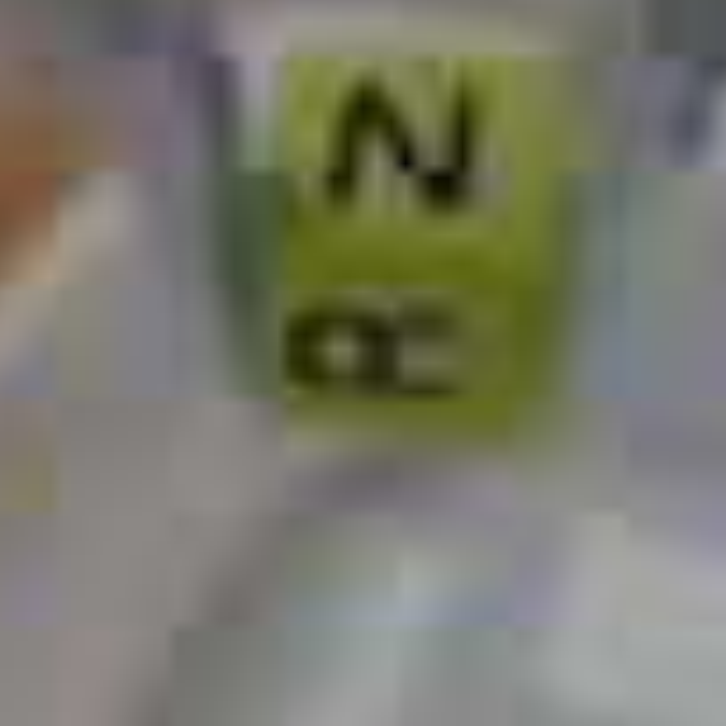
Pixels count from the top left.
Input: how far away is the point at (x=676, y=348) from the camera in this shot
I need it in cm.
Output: It's roughly 33.4 centimeters from the lens.
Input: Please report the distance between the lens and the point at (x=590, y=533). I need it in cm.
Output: Roughly 34.9 centimeters from the viewpoint.
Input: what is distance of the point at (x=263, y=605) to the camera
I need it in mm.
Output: The camera is 339 millimeters from the point at (x=263, y=605).
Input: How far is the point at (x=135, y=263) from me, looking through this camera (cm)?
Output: It's 29.1 centimeters away.
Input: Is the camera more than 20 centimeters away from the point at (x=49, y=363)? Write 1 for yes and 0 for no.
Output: 1
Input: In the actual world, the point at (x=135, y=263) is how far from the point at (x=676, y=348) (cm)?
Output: approx 12.3 centimeters
